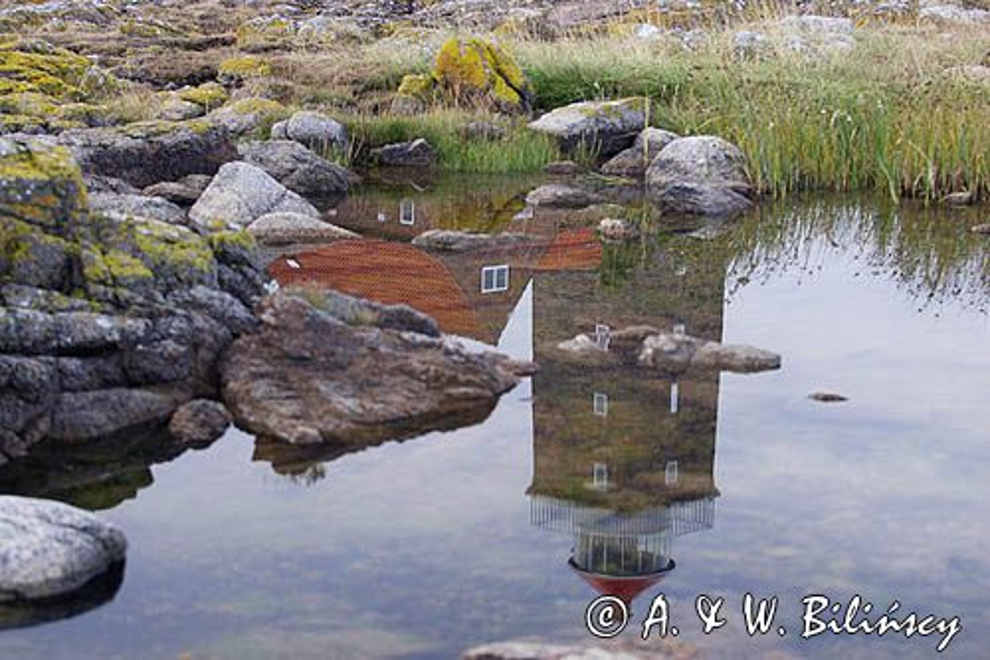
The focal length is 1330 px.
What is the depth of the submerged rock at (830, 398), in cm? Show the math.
Edges: (808, 396), (848, 399)
Real size ≈ 20.1 cm
Size in the image = √((848 − 808)² + (399 − 396)²) = 40 px
Distance from the camera = focal length × real size ÷ size in the image = 1330 × 20.1 ÷ 40 = 668.3 cm
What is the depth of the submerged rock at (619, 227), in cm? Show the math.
Edges: (595, 227), (638, 230)
Real size ≈ 35.4 cm
Size in the image = √((638 − 595)² + (230 − 227)²) = 43 px
Distance from the camera = focal length × real size ÷ size in the image = 1330 × 35.4 ÷ 43 = 1094.9 cm
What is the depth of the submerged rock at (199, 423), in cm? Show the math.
Edges: (167, 423), (231, 423)
Real size ≈ 29.3 cm
Size in the image = 231 − 167 = 64 px
Distance from the camera = focal length × real size ÷ size in the image = 1330 × 29.3 ÷ 64 = 608.9 cm
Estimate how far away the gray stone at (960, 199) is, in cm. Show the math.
Edges: (941, 199), (974, 197)
Real size ≈ 29.9 cm
Size in the image = √((974 − 941)² + (199 − 197)²) = 33 px
Distance from the camera = focal length × real size ÷ size in the image = 1330 × 29.9 ÷ 33 = 1205.1 cm
